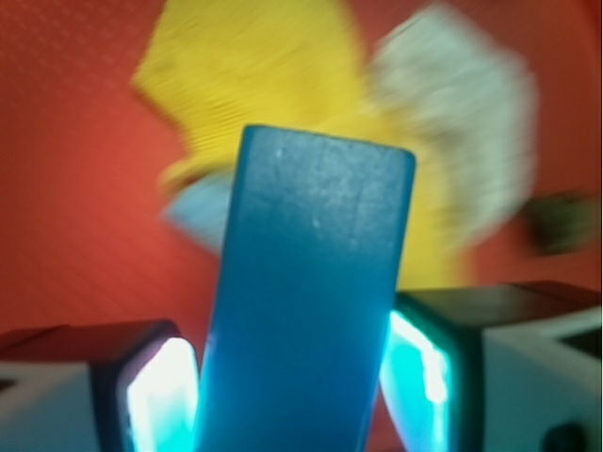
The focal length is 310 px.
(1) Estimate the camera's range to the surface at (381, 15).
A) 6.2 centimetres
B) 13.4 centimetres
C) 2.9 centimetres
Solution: B
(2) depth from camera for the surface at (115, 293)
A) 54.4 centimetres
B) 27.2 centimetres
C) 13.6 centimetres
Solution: C
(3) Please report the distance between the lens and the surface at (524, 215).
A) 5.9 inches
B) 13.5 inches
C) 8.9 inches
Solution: A
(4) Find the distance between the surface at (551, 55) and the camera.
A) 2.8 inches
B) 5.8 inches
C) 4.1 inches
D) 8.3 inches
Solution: B
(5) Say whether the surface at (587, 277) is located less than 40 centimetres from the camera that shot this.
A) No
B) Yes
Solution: B
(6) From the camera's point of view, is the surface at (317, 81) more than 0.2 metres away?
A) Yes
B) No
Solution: B
